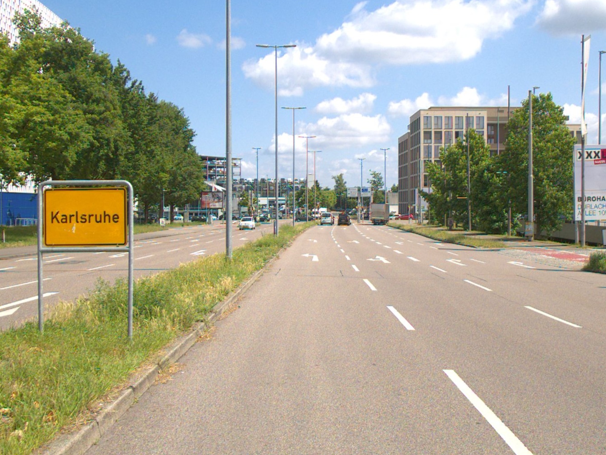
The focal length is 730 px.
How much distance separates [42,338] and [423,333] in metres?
4.85

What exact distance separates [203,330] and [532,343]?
4.24 m

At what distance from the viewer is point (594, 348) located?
8.87 meters

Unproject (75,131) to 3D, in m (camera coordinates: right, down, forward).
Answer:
(-13.57, -5.47, 43.97)

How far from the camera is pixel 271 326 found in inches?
404

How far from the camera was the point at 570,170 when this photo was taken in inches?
2027

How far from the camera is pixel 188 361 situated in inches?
303

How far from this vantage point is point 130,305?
382 inches

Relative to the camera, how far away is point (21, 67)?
41.3 meters

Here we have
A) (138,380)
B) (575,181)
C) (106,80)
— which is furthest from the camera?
(106,80)

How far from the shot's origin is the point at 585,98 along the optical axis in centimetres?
3854

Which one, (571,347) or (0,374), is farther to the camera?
(571,347)

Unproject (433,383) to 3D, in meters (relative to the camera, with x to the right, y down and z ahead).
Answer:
(1.21, 1.37, 6.69)

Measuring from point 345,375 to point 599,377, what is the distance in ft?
8.26

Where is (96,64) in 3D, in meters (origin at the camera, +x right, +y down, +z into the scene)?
(-16.02, -12.03, 57.06)

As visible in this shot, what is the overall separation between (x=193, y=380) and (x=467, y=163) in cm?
7207

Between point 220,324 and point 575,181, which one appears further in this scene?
point 575,181

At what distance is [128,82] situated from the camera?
204 ft

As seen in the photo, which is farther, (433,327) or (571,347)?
(433,327)

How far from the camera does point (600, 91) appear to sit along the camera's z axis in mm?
55943

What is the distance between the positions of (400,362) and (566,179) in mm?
46141

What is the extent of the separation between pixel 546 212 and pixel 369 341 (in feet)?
149

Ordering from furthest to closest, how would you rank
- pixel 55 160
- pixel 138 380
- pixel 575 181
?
pixel 55 160
pixel 575 181
pixel 138 380
